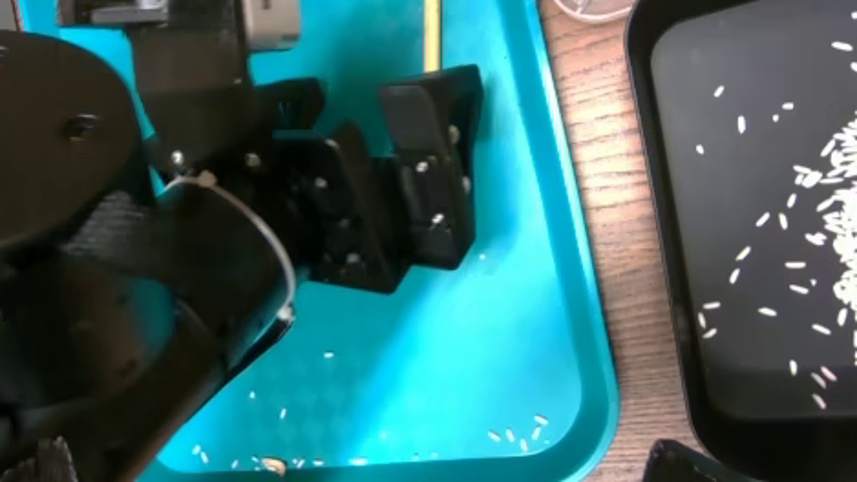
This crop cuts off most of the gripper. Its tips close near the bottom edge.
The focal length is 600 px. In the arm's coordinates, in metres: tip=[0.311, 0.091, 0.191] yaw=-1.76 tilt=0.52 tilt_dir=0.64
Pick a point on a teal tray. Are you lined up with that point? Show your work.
Teal tray: at (459, 358)
Going straight down, the gripper lands at: (522, 297)
Offset right in the picture ≈ -0.029 m
Offset up in the picture ≈ -0.032 m
Picture right, in the arm's axes = (cos(yaw), sin(yaw)) = (cos(-1.76), sin(-1.76)) = (-0.188, -0.982)
Picture up, in the arm's axes = (-sin(yaw), cos(yaw)) = (0.982, -0.188)
Move = offset right * picture right + offset up * picture up = -0.029 * (-0.188, -0.982) + (-0.032) * (0.982, -0.188) = (-0.026, 0.034) m
New position = tip + move = (0.311, 0.091) + (-0.026, 0.034) = (0.285, 0.125) m
Distance to move = sqrt((-0.026)^2 + 0.034^2) = 0.043 m
Lined up (within 0.02 m)? 0.043 >= 0.02, so no
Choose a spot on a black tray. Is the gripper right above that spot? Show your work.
Black tray: at (739, 19)
Going straight down, the gripper lands at: (522, 297)
Offset right in the picture ≈ 0.079 m
Offset up in the picture ≈ 0.117 m
Picture right, in the arm's axes = (cos(yaw), sin(yaw)) = (cos(-1.76), sin(-1.76)) = (-0.188, -0.982)
Picture up, in the arm's axes = (-sin(yaw), cos(yaw)) = (0.982, -0.188)
Move = offset right * picture right + offset up * picture up = 0.079 * (-0.188, -0.982) + 0.117 * (0.982, -0.188) = (0.100, -0.100) m
New position = tip + move = (0.311, 0.091) + (0.100, -0.100) = (0.411, -0.009) m
Distance to move = sqrt(0.100^2 + (-0.100)^2) = 0.141 m
Lined up (within 0.02 m)? 0.141 >= 0.02, so no
